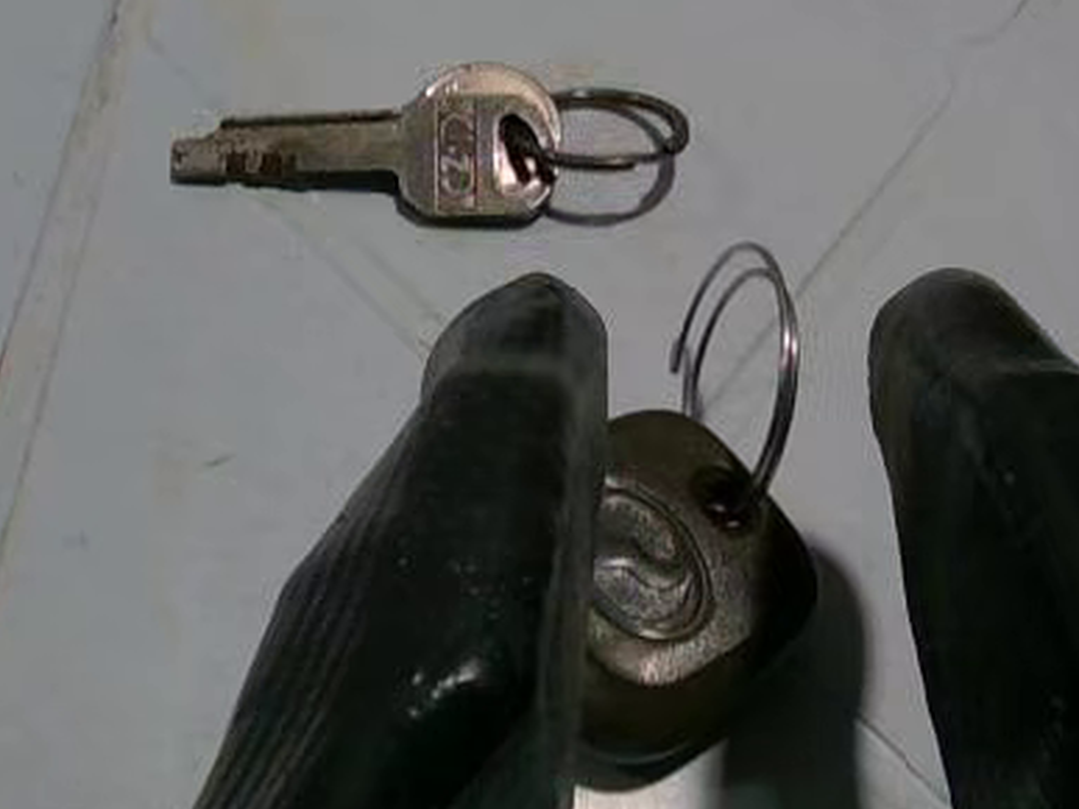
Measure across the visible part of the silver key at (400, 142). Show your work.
True size ≈ 5.1 cm
Edge pixels: (174, 142), (559, 142)
Size in the image = 559 − 174 = 385 px
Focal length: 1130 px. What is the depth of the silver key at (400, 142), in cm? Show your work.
Depth = focal length × true size ÷ size in the image = 1130 × 5.1 ÷ 385 = 15.0 cm
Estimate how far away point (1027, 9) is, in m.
0.208
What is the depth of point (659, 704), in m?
0.101
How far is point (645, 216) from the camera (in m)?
0.152
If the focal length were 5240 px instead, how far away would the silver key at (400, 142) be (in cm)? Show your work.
Depth = focal length × true size ÷ size in the image = 5240 × 5.1 ÷ 385 = 69.4 cm
